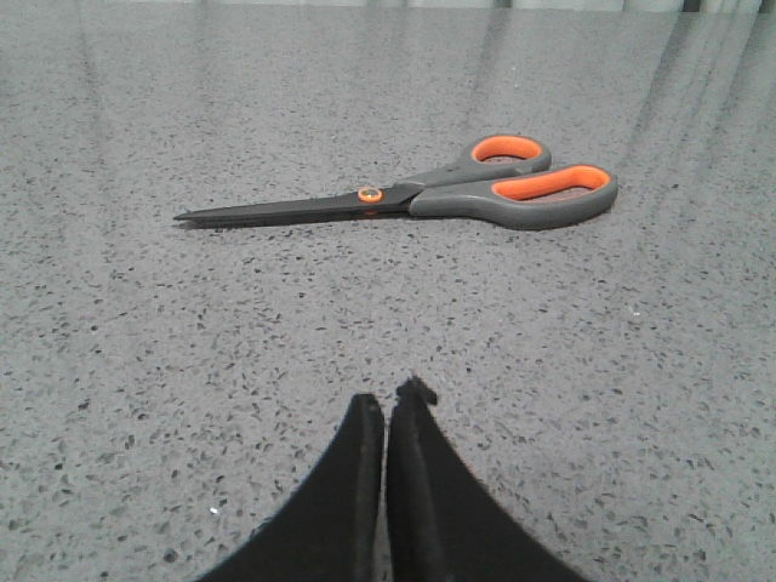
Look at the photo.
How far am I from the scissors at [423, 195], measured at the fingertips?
roughly 0.16 m

